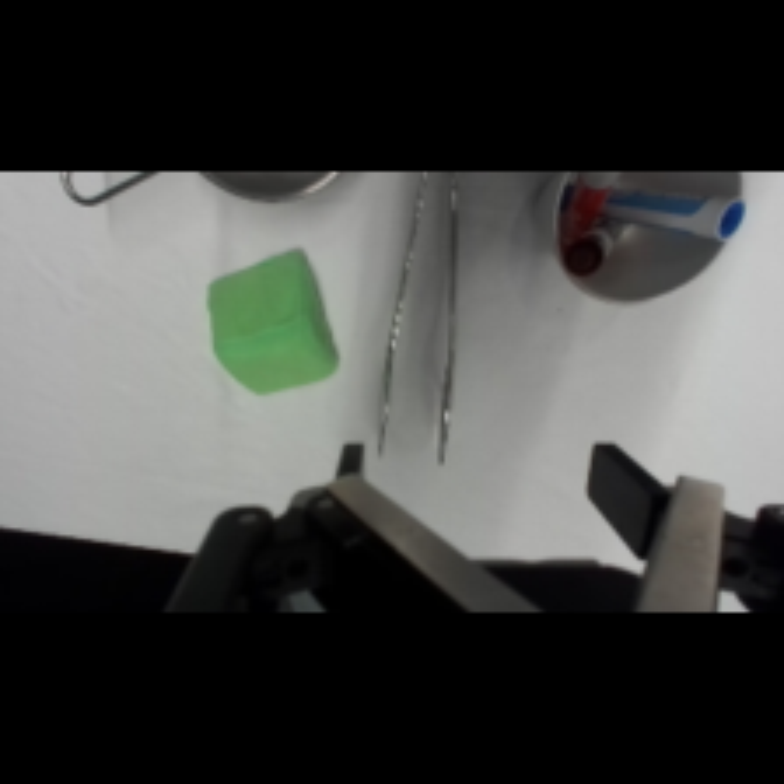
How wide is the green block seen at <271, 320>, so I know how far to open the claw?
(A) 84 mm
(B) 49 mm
(A) 84 mm

